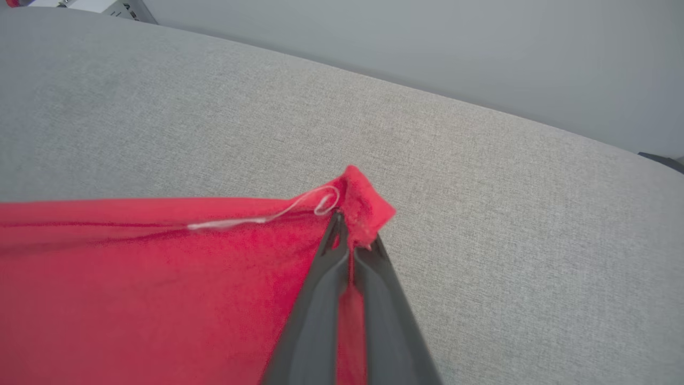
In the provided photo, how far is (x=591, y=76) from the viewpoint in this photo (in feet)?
1.166

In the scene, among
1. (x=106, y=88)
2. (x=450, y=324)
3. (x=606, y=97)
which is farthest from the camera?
(x=606, y=97)

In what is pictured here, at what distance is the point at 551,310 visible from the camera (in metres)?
0.196

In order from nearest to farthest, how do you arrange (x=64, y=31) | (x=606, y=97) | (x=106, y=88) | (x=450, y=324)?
(x=450, y=324) < (x=106, y=88) < (x=64, y=31) < (x=606, y=97)

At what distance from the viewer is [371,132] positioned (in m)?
0.253

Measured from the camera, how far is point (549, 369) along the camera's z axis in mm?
182

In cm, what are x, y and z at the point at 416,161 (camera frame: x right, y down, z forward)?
(6.8, -2.8, 24.1)

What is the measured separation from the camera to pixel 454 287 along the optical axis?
0.657ft

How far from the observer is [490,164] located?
0.800 feet

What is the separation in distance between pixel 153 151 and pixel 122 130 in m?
0.046

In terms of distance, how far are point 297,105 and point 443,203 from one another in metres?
0.170

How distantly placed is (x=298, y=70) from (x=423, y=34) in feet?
0.768

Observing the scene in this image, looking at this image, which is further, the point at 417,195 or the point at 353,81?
the point at 353,81

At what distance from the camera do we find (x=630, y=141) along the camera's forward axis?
0.419 m

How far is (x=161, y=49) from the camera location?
29.5 centimetres

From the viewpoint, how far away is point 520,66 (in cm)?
38.6

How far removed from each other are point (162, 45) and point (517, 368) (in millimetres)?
466

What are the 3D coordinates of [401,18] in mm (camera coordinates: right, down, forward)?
(89, -262, 392)

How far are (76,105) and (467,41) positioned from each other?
49.9 cm

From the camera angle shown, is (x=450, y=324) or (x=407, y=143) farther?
(x=407, y=143)

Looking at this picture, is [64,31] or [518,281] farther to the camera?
[64,31]

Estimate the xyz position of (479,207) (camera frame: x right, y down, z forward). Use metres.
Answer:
(0.119, 0.013, 0.226)

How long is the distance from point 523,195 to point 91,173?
1.289 feet
